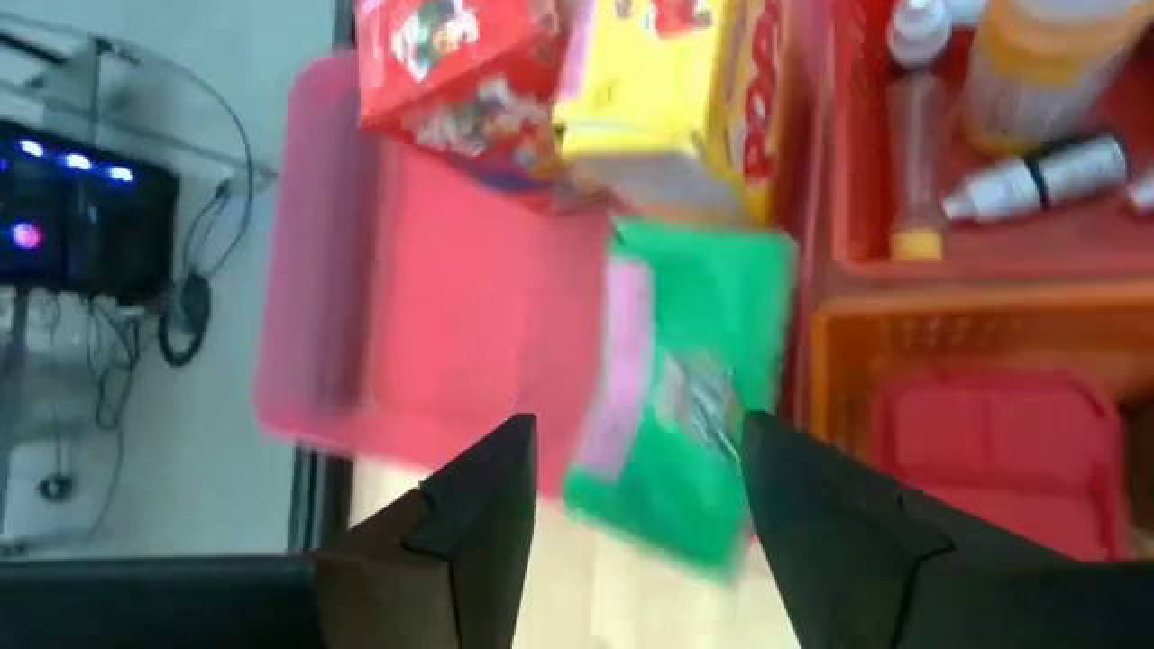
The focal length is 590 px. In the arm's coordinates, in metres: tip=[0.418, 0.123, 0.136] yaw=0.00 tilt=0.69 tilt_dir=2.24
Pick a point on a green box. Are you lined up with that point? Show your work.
Green box: at (693, 406)
Going straight down, the gripper lands at: (667, 432)
Offset right in the picture ≈ 0.006 m
Offset up in the picture ≈ 0.006 m
Picture right, in the arm's axes = (cos(yaw), sin(yaw)) = (cos(0.00), sin(0.00)) = (1.000, 0.000)
Picture up, in the arm's axes = (-sin(yaw), cos(yaw)) = (0.000, 1.000)
Move = offset right × picture right + offset up × picture up = 0.006 × (1.000, 0.000) + 0.006 × (0.000, 1.000) = (0.006, 0.006) m
Goal = tip + move = (0.418, 0.123) + (0.006, 0.006) = (0.424, 0.129) m
Distance to move = √(0.006² + 0.006²) = 0.008 m
Lined up (within 0.02 m)? 0.008 < 0.02, so yes
